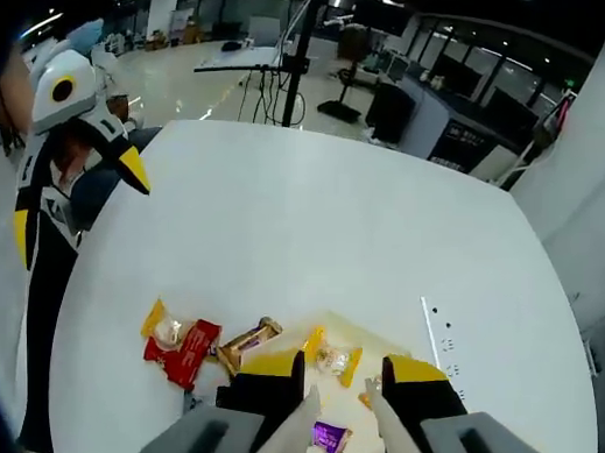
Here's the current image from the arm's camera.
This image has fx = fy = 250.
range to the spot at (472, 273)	40 cm
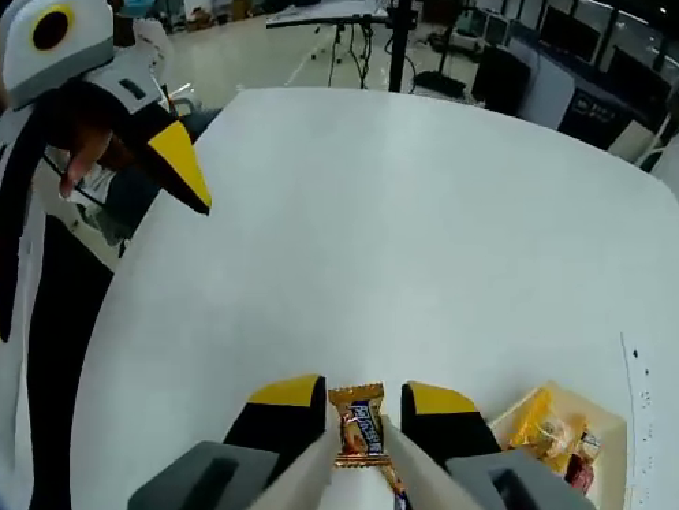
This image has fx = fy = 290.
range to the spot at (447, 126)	41 cm
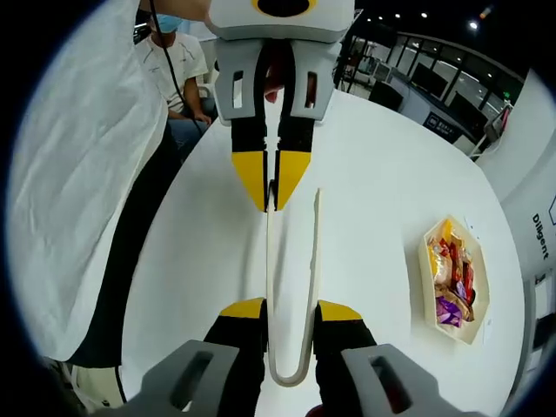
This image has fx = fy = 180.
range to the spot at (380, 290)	17 cm
